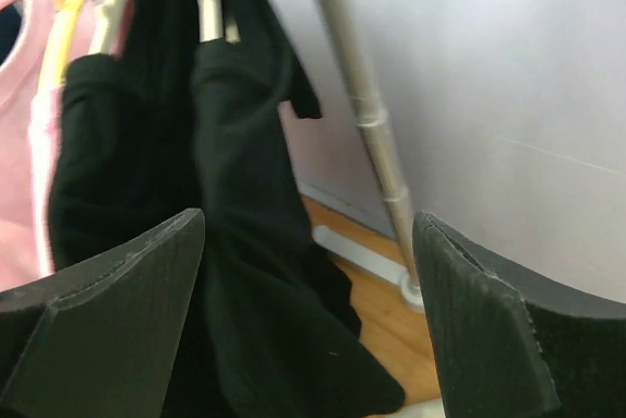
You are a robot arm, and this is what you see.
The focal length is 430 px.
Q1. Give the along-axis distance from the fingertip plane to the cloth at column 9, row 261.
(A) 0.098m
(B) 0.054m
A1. (B) 0.054m

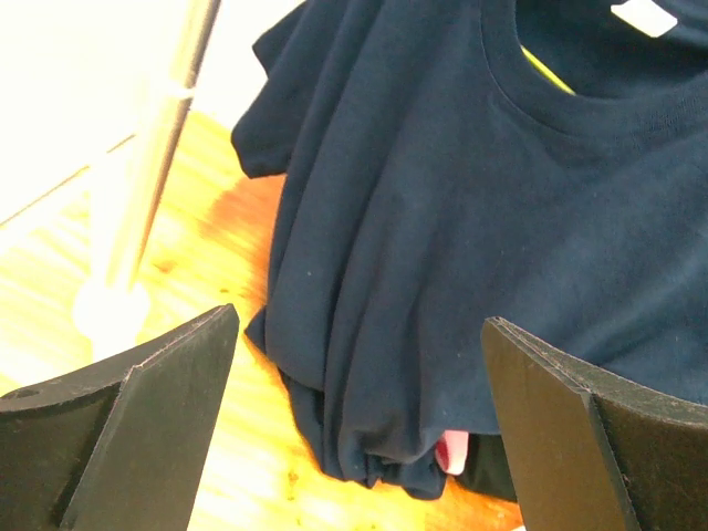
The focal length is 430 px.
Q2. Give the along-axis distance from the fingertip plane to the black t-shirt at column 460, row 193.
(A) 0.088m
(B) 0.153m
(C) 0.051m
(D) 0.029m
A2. (B) 0.153m

